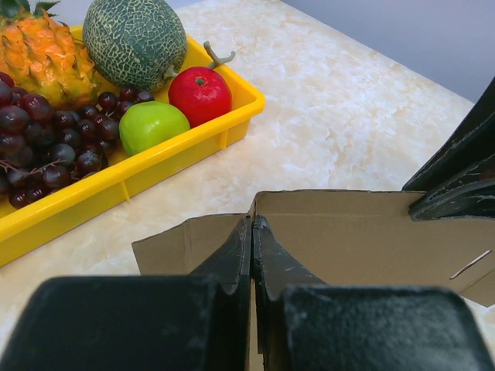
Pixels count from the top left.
Suppose the green apple and a cup placed at the exact middle of the image trade positions. Which way does the green apple travel, right or left?
a: right b: left
Answer: a
If the green apple is the target, is a rightward correction in the camera view the wrong move?
a: no b: yes
Answer: b
Assuming x increases rightward, does the yellow tray located at (28, 227) have a larger x-coordinate than the image's centre pixel?
a: yes b: no
Answer: b
